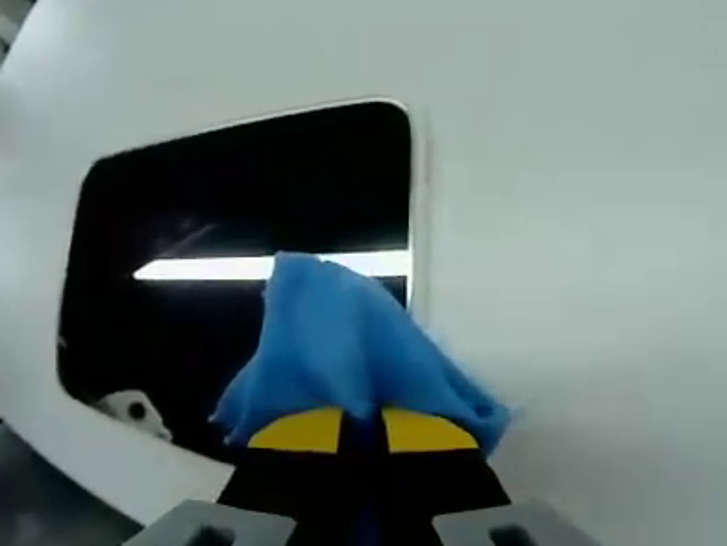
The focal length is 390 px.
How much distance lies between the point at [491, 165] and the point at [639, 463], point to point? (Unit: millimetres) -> 131 mm
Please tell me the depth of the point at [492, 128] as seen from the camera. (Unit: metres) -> 0.143 m
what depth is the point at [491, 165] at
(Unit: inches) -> 5.6 in
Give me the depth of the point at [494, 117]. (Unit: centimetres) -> 14.4 cm
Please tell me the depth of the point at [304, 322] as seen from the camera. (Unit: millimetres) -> 124 mm
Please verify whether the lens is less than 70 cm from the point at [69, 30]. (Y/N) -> Y
